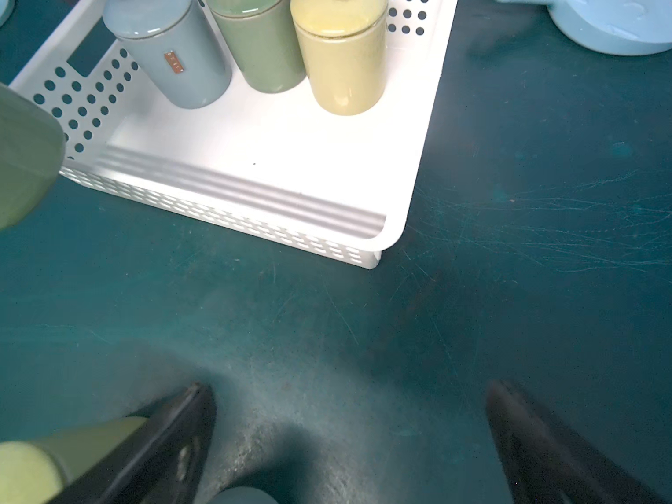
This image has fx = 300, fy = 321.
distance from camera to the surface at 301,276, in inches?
Around 10.2 in

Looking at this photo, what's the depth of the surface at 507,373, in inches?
Around 8.6 in

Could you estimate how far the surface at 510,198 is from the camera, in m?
Around 0.260 m

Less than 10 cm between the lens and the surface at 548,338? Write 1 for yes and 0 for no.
0

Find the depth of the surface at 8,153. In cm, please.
Around 15.6 cm

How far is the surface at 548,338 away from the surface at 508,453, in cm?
Around 17.5 cm

